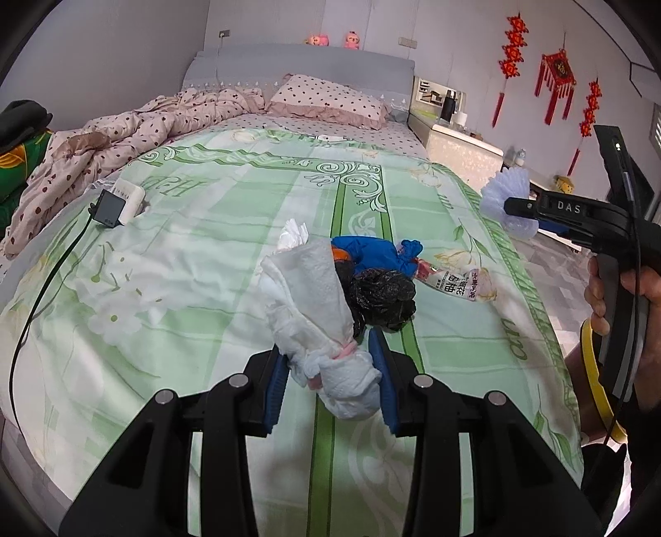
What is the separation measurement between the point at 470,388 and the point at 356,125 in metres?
1.514

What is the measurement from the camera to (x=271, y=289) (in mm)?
114

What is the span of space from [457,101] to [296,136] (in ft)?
5.463

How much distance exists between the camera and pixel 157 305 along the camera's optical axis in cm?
23.8

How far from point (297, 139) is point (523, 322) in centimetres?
80.6

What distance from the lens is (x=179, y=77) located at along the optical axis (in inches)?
58.89

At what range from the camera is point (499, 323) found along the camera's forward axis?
10.53 inches

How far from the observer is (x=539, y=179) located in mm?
1690

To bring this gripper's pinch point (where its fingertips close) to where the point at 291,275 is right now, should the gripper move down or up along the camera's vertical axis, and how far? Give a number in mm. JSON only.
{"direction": "up", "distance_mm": 32}

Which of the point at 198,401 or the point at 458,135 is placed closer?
the point at 198,401

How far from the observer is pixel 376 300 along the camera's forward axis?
239 mm

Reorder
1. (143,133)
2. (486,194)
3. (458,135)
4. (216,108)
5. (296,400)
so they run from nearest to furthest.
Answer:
(296,400)
(486,194)
(143,133)
(458,135)
(216,108)

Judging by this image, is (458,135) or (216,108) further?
(216,108)

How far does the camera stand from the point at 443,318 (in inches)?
10.81

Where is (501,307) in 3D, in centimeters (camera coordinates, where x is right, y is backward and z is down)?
(23.2, -28.9, 5.4)

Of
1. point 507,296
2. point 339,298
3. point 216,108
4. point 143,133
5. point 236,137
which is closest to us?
point 339,298

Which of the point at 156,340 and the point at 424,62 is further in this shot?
the point at 424,62

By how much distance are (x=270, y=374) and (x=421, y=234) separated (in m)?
0.379

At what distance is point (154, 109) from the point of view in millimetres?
1107

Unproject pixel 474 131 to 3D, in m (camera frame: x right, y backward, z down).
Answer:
(0.873, -1.218, -0.837)

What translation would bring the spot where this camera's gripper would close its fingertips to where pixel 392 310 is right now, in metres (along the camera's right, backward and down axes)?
(0.060, -0.113, 0.007)

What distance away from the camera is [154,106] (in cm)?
107.8

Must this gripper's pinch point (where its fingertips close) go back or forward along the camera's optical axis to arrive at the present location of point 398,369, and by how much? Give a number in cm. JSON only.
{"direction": "back", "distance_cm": 4.4}

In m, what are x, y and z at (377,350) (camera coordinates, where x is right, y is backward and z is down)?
(0.019, -0.103, 0.035)

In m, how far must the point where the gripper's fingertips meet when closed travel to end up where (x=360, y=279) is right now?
0.143

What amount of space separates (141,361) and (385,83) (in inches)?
82.84

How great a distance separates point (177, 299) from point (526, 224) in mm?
386
